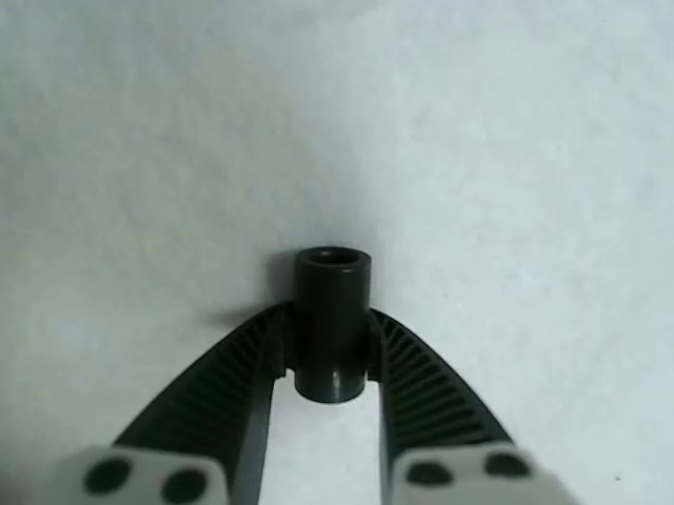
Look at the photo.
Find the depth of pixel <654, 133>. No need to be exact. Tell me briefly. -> Pixel <654, 133> appears at a camera distance of 0.11m.
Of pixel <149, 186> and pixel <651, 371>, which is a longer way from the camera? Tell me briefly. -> Of the two, pixel <149, 186> and pixel <651, 371>, the farther is pixel <651, 371>.
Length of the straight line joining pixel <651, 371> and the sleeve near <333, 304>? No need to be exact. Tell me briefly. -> From pixel <651, 371> to the sleeve near <333, 304> it is 0.09m.
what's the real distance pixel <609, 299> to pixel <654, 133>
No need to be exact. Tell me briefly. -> In the real scene, pixel <609, 299> and pixel <654, 133> are separated by 0.04m, point to point.
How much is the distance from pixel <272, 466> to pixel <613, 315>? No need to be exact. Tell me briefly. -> Pixel <272, 466> and pixel <613, 315> are 0.11m apart.
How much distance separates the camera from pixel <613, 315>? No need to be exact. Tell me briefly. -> Relative to the camera, pixel <613, 315> sits at a depth of 0.13m.
